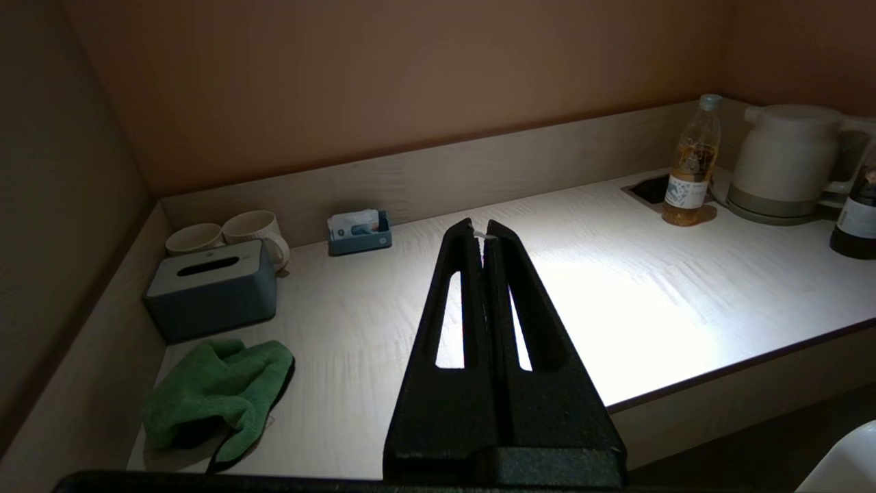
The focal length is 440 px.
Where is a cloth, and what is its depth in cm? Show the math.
Location: (223, 387)
Edges: (171, 370), (265, 420)
Size in pixels = √((265 − 171)² + (420 − 370)²) = 106 px
True size ≈ 12.5 cm
Distance = focal length × true size ÷ size in pixels = 440 × 12.5 ÷ 106 = 51.9 cm
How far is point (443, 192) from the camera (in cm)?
91.3
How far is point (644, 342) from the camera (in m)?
0.593
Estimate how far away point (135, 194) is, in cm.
70.1
